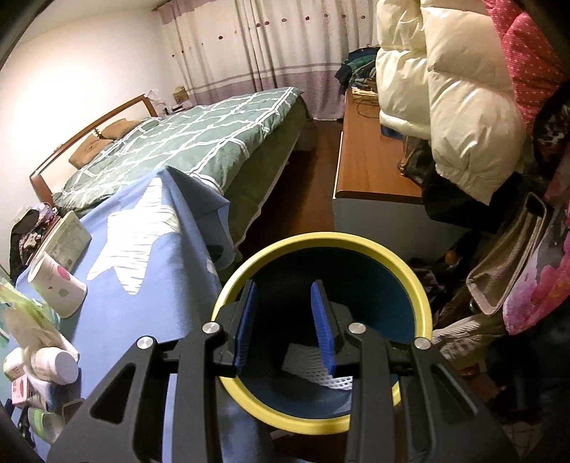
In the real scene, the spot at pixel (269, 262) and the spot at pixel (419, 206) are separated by 17.3 inches, point to point.
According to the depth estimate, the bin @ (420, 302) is 7.4 inches from the camera.
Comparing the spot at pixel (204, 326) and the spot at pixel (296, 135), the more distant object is the spot at pixel (296, 135).
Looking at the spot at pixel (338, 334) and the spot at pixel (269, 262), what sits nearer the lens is the spot at pixel (338, 334).
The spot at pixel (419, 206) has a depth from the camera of 19.2 inches.
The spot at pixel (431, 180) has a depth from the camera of 11.7 inches.
